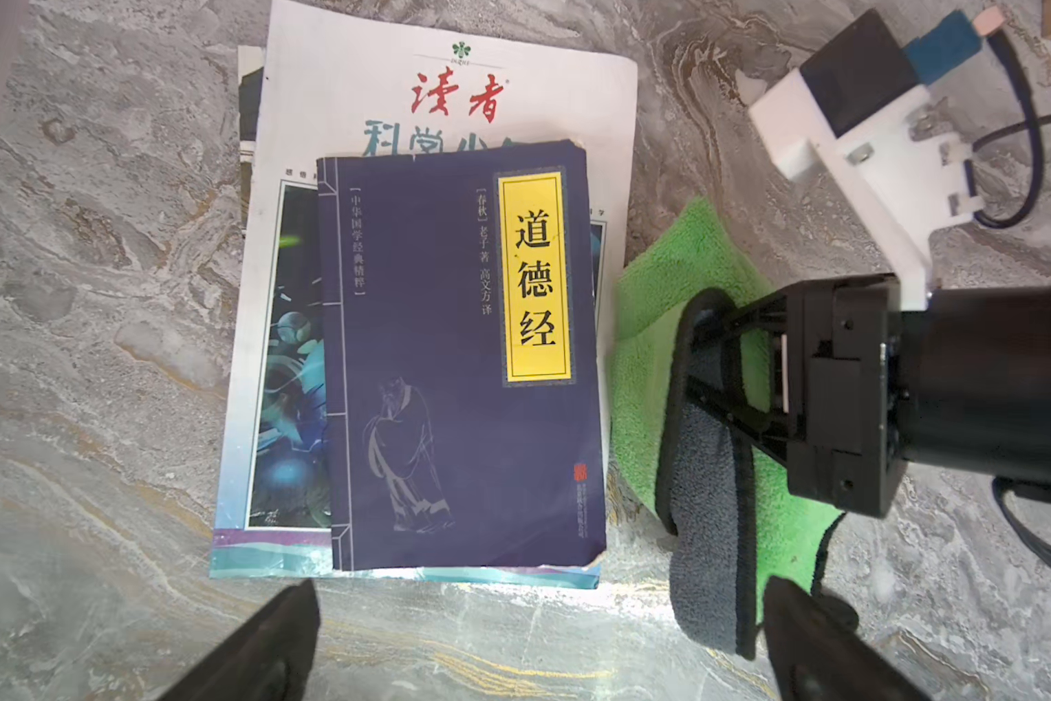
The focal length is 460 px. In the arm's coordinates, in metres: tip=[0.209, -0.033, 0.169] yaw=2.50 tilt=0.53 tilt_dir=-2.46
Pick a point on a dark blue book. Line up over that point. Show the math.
Dark blue book: at (465, 468)
Spot straight below the gripper: (504, 469)
Gap right in the picture: about -0.018 m
Gap up in the picture: about 0.000 m
Picture right, in the arm's axes = (cos(yaw), sin(yaw)) = (cos(2.50), sin(2.50)) = (-0.801, 0.598)
Picture up, in the arm's axes = (-sin(yaw), cos(yaw)) = (-0.598, -0.801)
Move = gap right * picture right + gap up * picture up = -0.018 * (-0.801, 0.598) + 0.000 * (-0.598, -0.801) = (0.014, -0.011) m
Goal = tip + move = (0.209, -0.033) + (0.014, -0.011) = (0.223, -0.044) m
Distance to move = sqrt(0.014^2 + (-0.011)^2) = 0.018 m
Lined up before the move (within 0.02 m)? 0.018 < 0.02, so yes
